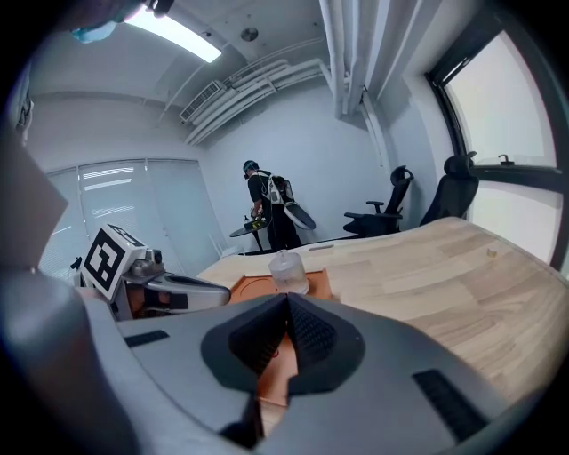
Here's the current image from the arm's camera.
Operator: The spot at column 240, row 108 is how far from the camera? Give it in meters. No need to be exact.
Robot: 1.74 m.
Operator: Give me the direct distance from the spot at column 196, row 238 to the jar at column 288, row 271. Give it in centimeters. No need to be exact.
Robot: 247 cm.
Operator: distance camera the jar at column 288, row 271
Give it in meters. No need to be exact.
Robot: 0.24 m.
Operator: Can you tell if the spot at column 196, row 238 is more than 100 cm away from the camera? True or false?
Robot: True.
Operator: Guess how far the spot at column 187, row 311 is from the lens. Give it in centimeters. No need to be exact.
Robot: 12 cm.
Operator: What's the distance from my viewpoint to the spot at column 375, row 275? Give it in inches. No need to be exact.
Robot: 13 in.
